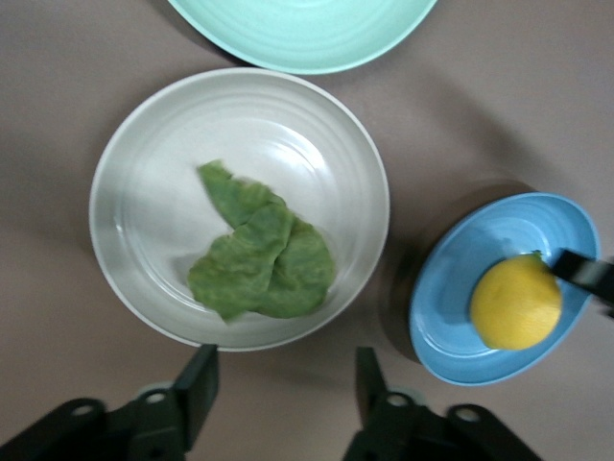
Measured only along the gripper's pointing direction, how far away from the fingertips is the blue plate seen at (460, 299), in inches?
6.8 in
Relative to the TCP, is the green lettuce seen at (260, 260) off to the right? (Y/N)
N
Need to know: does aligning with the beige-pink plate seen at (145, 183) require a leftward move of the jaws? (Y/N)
Y
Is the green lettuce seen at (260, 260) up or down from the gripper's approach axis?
up
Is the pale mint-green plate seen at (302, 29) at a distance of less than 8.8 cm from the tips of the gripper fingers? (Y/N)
N
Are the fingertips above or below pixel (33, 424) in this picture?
above
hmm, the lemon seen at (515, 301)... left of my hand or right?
right
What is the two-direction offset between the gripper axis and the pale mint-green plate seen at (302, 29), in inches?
right 0.2 in and up 7.1 in
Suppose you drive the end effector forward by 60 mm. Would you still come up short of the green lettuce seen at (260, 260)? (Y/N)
Y
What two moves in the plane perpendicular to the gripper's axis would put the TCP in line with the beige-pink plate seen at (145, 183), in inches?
left 3.7 in and up 3.5 in
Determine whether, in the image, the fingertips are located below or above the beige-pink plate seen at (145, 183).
below
